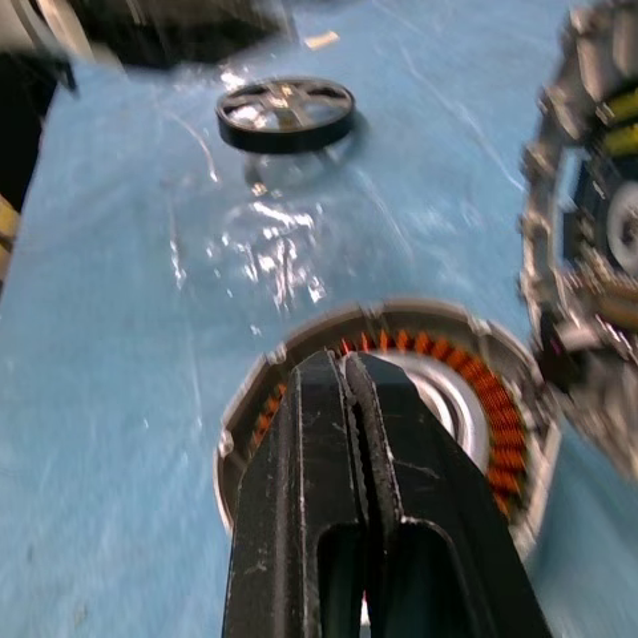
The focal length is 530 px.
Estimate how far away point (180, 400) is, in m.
0.223
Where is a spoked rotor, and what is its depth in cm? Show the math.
Pixel: (285, 112)
Endpoints: (217, 120), (354, 112)
Size in pixels = √((354 - 217)² + (120 - 112)²) = 137 px
Physical size ≈ 8.2 cm
Distance from the camera = focal length · physical size / size in pixels = 530 · 8.2 / 137 = 31.7 cm
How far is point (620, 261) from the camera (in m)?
0.107
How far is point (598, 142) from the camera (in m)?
0.113
